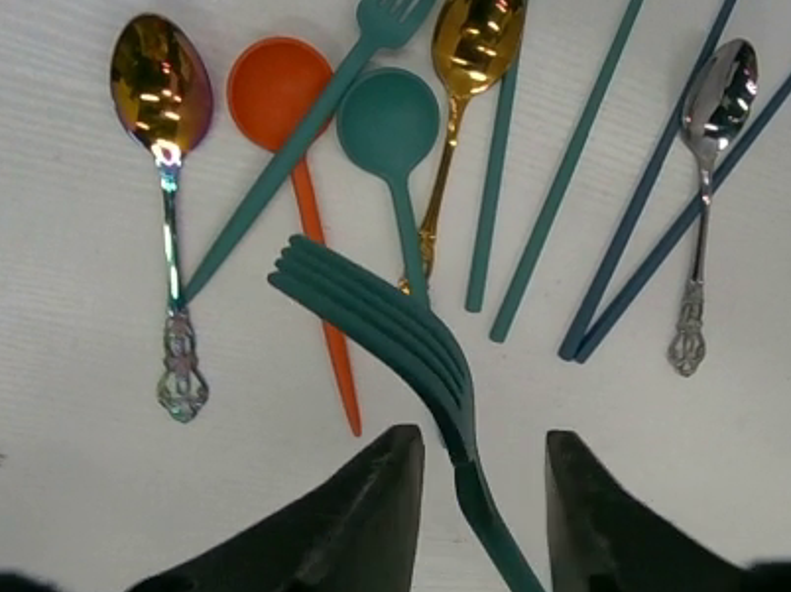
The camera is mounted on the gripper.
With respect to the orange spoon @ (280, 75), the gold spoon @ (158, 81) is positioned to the left in the frame.
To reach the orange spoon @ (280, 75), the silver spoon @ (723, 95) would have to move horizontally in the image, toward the left.
